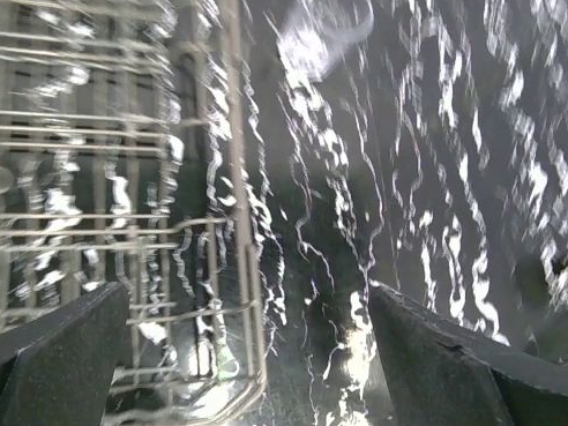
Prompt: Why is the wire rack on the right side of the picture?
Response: It's on the left side.

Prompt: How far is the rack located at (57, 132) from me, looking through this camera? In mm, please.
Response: Approx. 426 millimetres.

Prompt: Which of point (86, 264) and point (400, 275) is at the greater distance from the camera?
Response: Point (400, 275).

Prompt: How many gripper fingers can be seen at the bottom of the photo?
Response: There are two gripper fingers.

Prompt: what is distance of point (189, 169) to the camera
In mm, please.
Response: Approx. 466 millimetres.

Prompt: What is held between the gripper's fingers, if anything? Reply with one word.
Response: Nothing

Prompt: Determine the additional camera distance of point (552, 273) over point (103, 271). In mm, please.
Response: Approx. 199 millimetres.

